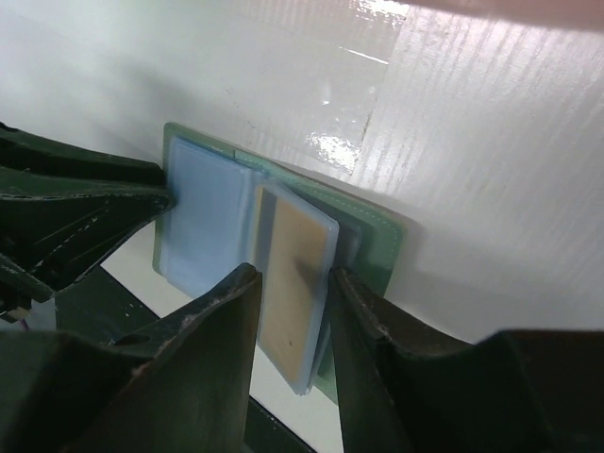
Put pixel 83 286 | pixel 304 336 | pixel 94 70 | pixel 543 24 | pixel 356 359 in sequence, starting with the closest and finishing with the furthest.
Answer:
pixel 356 359, pixel 543 24, pixel 304 336, pixel 94 70, pixel 83 286

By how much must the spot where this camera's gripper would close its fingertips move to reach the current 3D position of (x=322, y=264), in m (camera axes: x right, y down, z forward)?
(0.012, 0.000, 0.015)

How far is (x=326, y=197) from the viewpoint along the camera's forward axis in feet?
0.57

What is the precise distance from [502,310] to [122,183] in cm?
19.4

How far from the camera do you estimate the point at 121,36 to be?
0.23 meters

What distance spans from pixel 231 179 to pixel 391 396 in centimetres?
15.8

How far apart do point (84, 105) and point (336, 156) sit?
0.20 m

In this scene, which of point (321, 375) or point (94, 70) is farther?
point (94, 70)

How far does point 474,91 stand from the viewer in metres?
0.13

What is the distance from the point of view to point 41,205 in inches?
6.75

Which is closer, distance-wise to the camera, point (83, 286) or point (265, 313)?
point (265, 313)

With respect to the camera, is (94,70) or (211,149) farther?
(94,70)

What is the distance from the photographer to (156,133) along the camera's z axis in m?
0.23

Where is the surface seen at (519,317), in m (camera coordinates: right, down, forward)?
(0.085, 0.036, 0.142)

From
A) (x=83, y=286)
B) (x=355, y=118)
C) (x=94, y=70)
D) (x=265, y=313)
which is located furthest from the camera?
(x=83, y=286)

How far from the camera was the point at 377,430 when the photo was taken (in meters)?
0.07

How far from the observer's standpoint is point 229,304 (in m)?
0.10

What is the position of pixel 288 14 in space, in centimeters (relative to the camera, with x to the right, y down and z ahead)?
(-0.5, -9.2, 16.3)

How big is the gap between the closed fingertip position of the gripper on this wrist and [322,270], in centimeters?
2.0

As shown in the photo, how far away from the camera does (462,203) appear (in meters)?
0.14

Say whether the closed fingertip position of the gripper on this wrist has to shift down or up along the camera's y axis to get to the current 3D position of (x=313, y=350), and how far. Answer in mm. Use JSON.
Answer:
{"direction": "down", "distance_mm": 43}

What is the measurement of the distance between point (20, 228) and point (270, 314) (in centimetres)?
12.7

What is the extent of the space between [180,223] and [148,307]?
97 mm

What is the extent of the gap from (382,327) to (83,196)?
6.53 inches

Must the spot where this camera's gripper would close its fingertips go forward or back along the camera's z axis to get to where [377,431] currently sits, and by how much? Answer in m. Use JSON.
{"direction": "back", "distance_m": 0.078}

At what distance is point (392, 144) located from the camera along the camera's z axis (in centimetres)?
15.3

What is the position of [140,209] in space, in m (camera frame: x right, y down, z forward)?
(-0.090, -0.008, 0.209)
